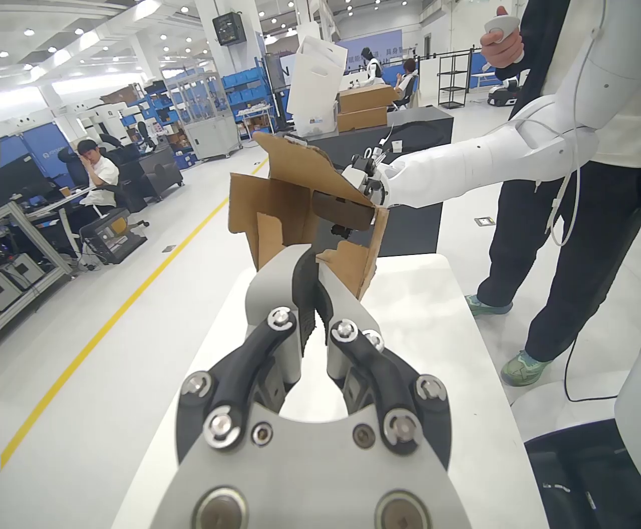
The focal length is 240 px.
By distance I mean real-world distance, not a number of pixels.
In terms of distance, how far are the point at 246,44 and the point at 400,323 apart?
273.46 inches

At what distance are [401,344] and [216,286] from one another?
63.13 inches

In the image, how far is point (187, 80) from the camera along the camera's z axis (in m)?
4.63

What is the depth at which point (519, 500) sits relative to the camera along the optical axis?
25.8 cm

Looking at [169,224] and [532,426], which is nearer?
[532,426]

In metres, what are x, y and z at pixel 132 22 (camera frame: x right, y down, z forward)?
(-3.705, -5.040, 4.337)

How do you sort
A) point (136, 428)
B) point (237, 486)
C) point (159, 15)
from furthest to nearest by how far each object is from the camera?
point (159, 15), point (136, 428), point (237, 486)

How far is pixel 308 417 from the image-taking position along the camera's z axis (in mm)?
399

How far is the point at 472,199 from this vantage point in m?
2.09

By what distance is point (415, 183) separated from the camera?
1.174 feet

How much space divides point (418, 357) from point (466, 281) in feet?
4.05

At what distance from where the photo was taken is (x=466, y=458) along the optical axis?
310 millimetres

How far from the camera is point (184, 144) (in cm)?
516.6

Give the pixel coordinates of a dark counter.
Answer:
[419, 130]

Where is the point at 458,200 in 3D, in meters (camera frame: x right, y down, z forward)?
(1.328, -0.611, 2.142)

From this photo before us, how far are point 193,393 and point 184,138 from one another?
6.43 meters

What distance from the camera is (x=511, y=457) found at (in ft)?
0.97

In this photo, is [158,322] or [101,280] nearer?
[158,322]
